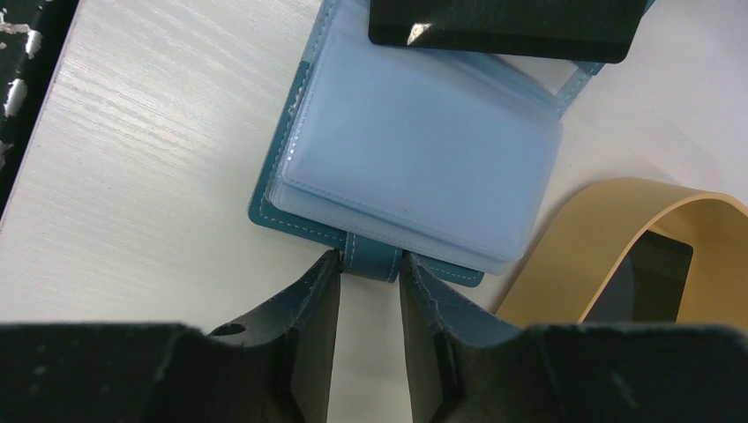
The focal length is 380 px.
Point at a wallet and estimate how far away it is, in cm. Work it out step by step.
Position in the image: (411, 158)
Opposite edges: (286, 101), (543, 192)
Size in pixels = √((543 - 286)² + (192 - 101)²) = 273 px
Real size ≈ 10.1 cm
Depth = focal length · real size / size in pixels = 380 · 10.1 / 273 = 14.1 cm
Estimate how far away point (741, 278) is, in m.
0.17
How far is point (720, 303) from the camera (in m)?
0.18
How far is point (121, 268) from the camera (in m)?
0.13
